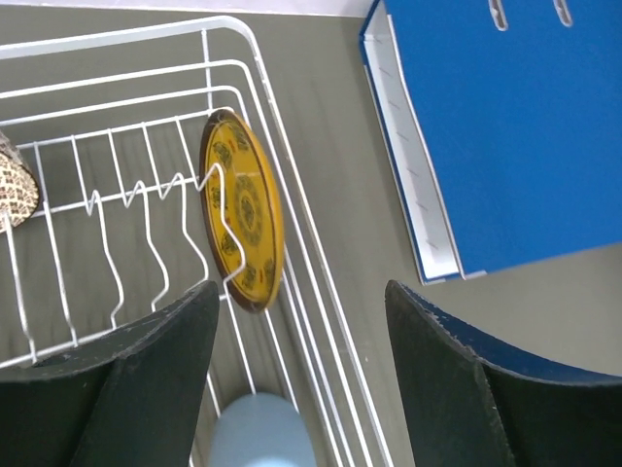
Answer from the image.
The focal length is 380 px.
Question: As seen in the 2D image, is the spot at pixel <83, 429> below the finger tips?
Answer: yes

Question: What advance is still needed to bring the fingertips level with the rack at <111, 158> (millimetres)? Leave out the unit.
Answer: 199

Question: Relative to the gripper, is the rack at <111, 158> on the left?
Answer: yes

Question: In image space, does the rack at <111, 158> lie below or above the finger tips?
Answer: above

